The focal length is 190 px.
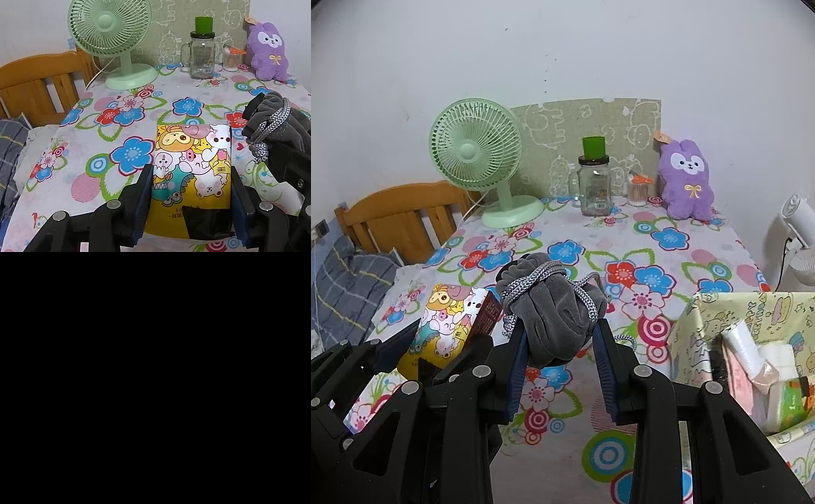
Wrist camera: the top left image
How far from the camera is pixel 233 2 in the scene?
49.8 centimetres

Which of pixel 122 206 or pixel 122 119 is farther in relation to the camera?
pixel 122 119

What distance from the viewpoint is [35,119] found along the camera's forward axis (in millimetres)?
850

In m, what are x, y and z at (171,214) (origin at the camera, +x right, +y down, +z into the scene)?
(0.007, 0.045, 0.089)

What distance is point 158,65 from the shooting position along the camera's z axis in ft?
2.227

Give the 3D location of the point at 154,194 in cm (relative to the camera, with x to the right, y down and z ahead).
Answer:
(-0.1, 3.6, 9.6)

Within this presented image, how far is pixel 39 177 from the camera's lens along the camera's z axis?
314 millimetres

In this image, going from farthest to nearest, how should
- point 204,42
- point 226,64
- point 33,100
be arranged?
point 33,100 > point 226,64 > point 204,42

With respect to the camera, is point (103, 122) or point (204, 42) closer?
point (103, 122)

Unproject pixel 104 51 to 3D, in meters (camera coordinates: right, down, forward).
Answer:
(-0.138, -0.189, 0.450)

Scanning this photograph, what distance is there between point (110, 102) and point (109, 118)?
0.252 ft

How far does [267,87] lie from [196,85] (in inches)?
8.29

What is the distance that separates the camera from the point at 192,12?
547 millimetres

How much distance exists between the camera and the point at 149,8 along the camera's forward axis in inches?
15.31

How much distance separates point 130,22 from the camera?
0.394 m

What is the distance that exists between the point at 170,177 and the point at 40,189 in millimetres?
309

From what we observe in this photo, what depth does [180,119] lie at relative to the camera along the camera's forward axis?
40.2 cm

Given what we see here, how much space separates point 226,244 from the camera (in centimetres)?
19.0

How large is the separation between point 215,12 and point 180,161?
617mm

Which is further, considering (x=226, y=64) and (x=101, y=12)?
(x=226, y=64)

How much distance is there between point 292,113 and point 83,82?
2.525 feet

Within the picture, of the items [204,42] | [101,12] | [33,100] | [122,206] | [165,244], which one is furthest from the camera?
[33,100]

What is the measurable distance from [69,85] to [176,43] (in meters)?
0.463
